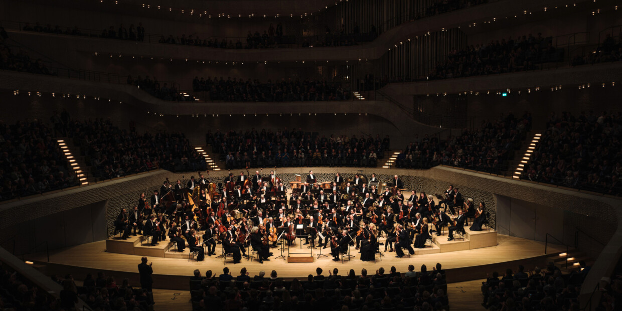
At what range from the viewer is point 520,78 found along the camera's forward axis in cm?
2339

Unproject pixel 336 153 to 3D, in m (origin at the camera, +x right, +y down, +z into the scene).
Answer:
(1.53, -0.11, 29.17)

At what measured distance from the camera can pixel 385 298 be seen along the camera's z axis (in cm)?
1198

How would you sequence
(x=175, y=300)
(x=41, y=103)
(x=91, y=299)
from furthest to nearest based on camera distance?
(x=41, y=103) → (x=175, y=300) → (x=91, y=299)

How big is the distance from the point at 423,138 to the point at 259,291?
760 inches

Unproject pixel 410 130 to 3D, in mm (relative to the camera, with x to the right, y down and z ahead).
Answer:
(6410, -1607, 31312)

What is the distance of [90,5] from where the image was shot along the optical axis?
30875 mm

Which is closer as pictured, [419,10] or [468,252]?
[468,252]

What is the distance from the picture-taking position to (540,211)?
2020 centimetres

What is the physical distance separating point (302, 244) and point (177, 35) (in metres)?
22.5

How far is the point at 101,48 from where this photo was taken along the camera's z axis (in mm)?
29250

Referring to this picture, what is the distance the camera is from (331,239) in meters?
17.8

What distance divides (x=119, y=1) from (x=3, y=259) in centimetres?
2221

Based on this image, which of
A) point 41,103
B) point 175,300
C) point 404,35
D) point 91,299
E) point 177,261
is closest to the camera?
point 91,299

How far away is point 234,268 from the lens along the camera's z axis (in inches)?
672

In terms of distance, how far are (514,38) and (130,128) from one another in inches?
905

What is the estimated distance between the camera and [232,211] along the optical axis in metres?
20.1

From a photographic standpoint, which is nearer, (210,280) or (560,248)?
(210,280)

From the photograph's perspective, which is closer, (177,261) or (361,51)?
(177,261)

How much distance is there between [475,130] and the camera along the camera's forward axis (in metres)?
26.1

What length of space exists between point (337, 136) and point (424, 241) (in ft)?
56.1

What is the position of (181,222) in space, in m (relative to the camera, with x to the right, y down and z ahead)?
(-5.46, 2.85, 20.44)

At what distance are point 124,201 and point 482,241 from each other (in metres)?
16.1
